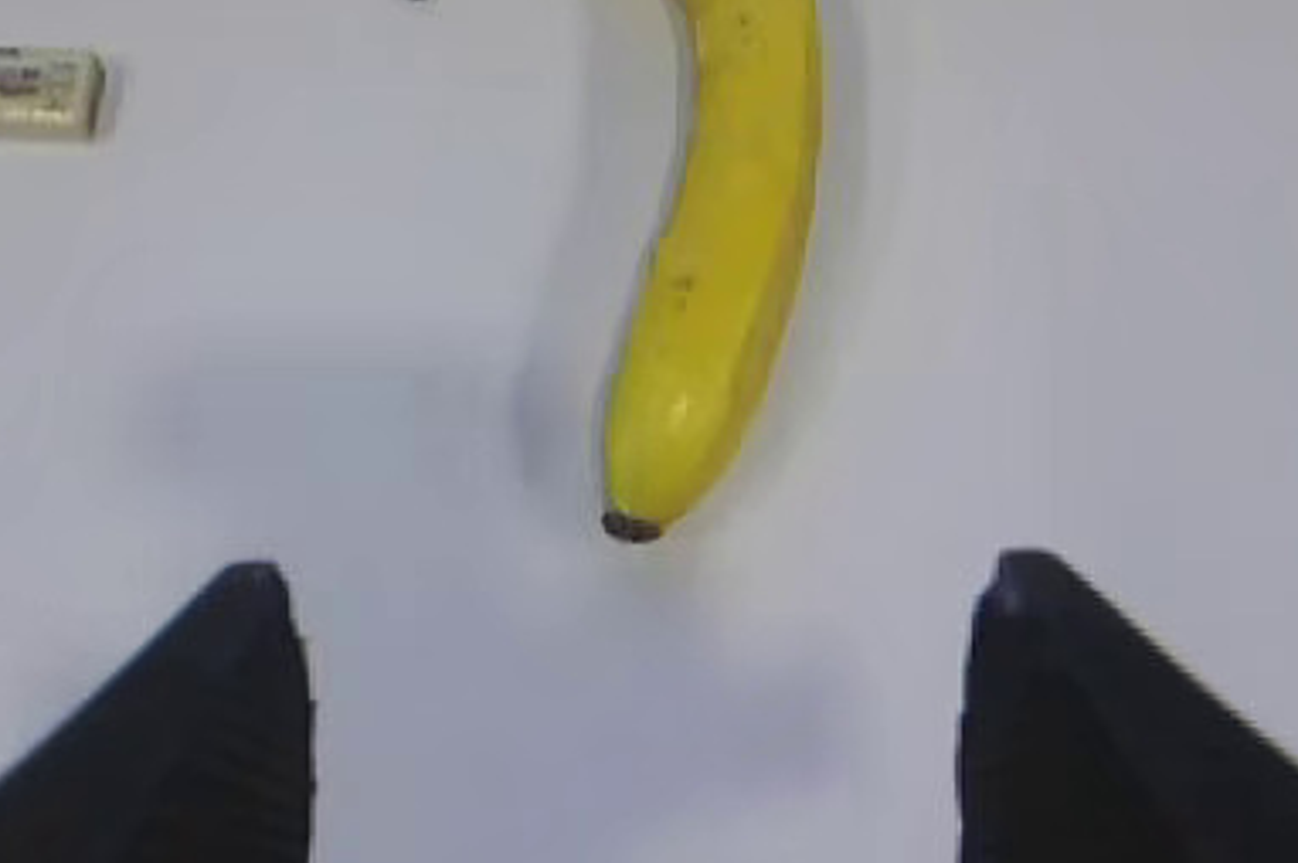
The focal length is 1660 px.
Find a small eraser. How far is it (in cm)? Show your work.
Position in the image: (15, 90)
Endpoints: (28, 135), (32, 47)
Span in the image = sqrt((32 - 28)^2 + (135 - 47)^2) = 88 px
Real span: about 2.3 cm
Depth = focal length * real span / span in the image = 1660 * 2.3 / 88 = 43.4 cm
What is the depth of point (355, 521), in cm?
38.9
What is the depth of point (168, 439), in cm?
39.8
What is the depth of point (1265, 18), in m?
0.44
